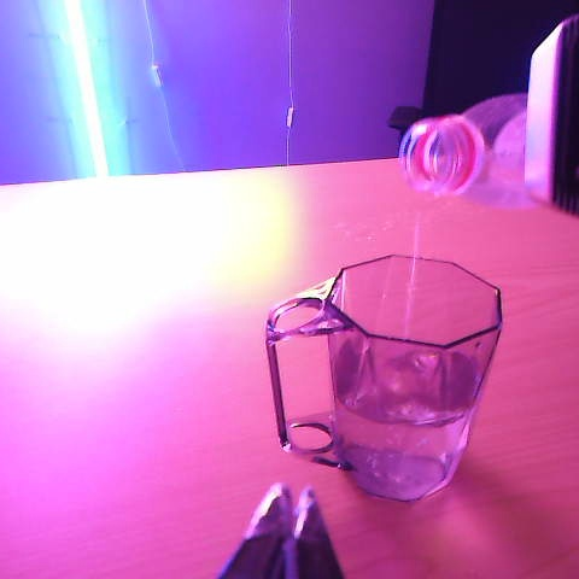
Within the frame, could more equal-width items be lined up side by side to the right of the mug than to its left?
no

If someone looks at a mirrored copy of this photo, which side, right or left, should they search for the bottle seen at column 471, row 153?
left

If sunlight bounced off a mirror at the bright vertical light strip and landed on the bottle seen at column 471, row 153, which way in the frame would the reflected light travel, right or left?
right

Judging sizes from this photo as if everything were the same distance away, would you overestimate or underestimate the size of the bright vertical light strip relative to the bottle seen at column 471, row 153?
underestimate

Between the mug and the bright vertical light strip, which has the larger pixel column number, counting from the image's left edge: the mug or the bright vertical light strip?
the mug

